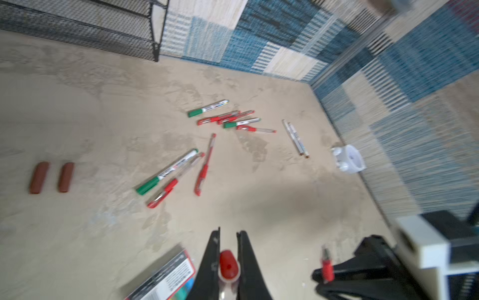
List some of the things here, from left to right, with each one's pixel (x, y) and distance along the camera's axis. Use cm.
brown cylinder: [38, 177]; 23.8 cm
brown cylinder: [65, 176]; 25.3 cm
green marker: [144, 188]; 29.5 cm
white plastic object: [348, 159]; 63.5 cm

